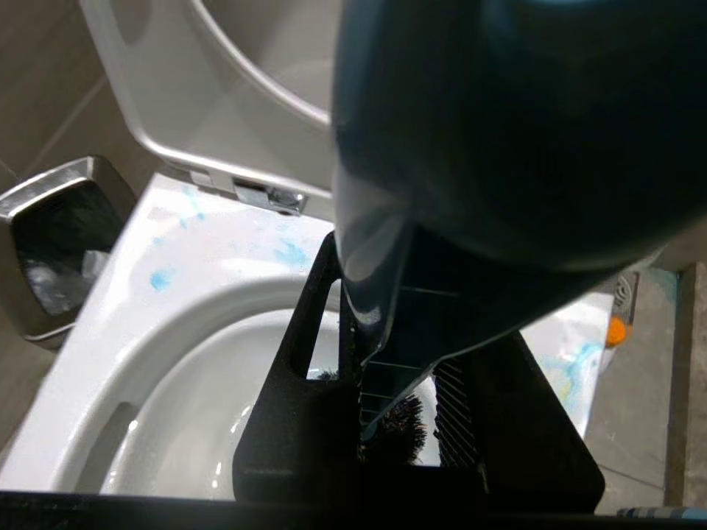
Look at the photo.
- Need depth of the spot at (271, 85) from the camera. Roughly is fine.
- 11 inches
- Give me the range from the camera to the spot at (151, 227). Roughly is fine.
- 16 inches
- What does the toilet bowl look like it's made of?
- It looks like glossy white ceramic.
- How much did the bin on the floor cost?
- Can't tell from the photo.
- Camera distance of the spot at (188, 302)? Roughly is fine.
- 15 inches
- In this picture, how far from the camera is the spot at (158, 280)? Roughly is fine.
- 15 inches
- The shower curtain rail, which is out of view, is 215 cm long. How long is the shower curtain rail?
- The shower curtain rail is 215 cm long.
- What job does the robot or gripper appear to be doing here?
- It seems to be cleaning a toilet with a brush.
